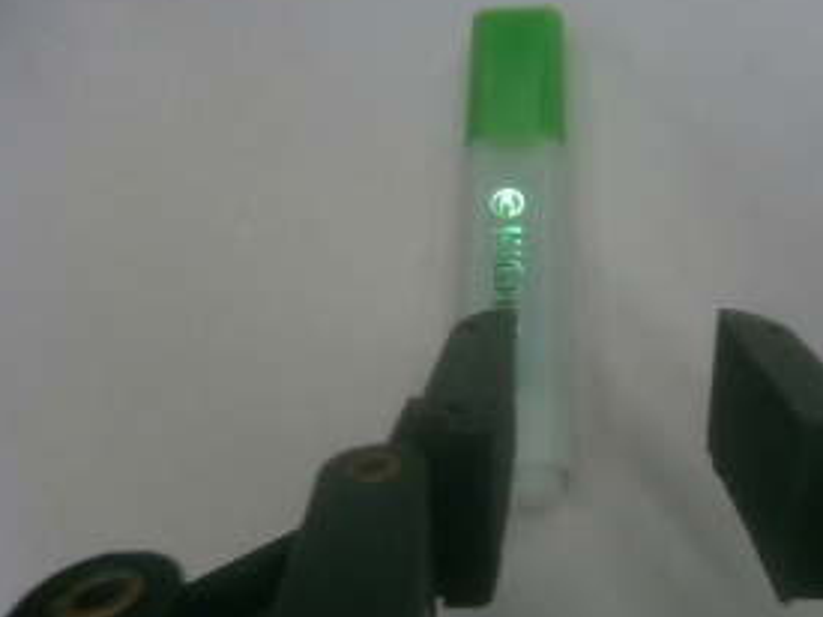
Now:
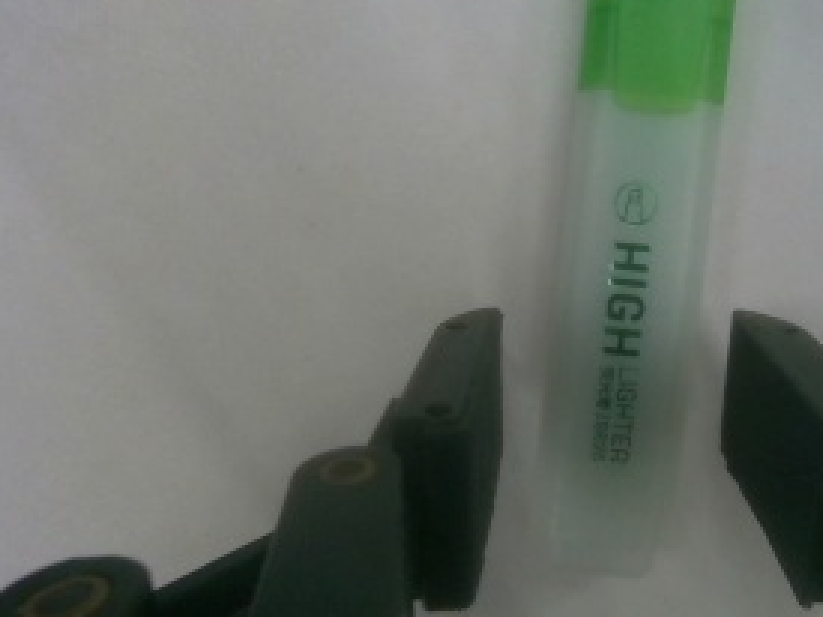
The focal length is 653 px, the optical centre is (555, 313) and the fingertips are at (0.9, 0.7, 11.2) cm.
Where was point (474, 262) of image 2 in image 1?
[404, 282]
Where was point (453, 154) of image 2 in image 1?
[383, 211]
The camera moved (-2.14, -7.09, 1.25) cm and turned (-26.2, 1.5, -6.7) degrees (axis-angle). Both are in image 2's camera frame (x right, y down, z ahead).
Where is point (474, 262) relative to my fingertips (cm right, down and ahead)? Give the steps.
Same point in image 1: (404, 282)
Lens distortion: small
With the camera's turn undone = (404, 282) rotated by (26.2, -1.5, 6.7) degrees = (387, -71)
Disparity in y = -71 - 262 = -333 px
Pixels from centre = -71 - 313 = -384 px
Depth = (focal length × move down - pixels from centre × move ahead) / disparity = (653 × (-7.09) - (-384) × 1.25) / (-333) = (-4629.77 - (-480)) / (-333) = -4149.77 / (-333) = 12.5 cm
Right of the camera = (x - centre x) × depth / focal length = (474 - 555) × 12.5 / 653 = -1.6 cm
Down from the camera = (y - centre y) × depth / focal length = (262 - 313) × 12.5 / 653 = -1.0 cm
From the fingertips = (right, down, depth) - fingertips = (-1.6, -1.0, 12.5) - (0.9, 0.7, 11.2) = (-2.5, -1.7, 1.3) cm
Between the fingers? no
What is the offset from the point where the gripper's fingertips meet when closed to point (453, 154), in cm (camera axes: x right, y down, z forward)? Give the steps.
Same point in image 1: (383, 211)
Lens distortion: small
With the camera's turn undone = (383, 211) rotated by (26.2, -1.5, 6.7) degrees = (361, -175)
Disparity in y = -175 - 154 = -329 px
Pixels from centre = -175 - 313 = -488 px
Depth = (focal length × move down - pixels from centre × move ahead) / disparity = (653 × (-7.09) - (-488) × 1.25) / (-329) = (-4629.77 - (-610)) / (-329) = -4019.77 / (-329) = 12.2 cm
Right of the camera = (x - centre x) × depth / focal length = (453 - 555) × 12.2 / 653 = -1.9 cm
Down from the camera = (y - centre y) × depth / focal length = (154 - 313) × 12.2 / 653 = -3.0 cm
From the fingertips = (right, down, depth) - fingertips = (-1.9, -3.0, 12.2) - (0.9, 0.7, 11.2) = (-2.8, -3.7, 1.0) cm
Between the fingers? no
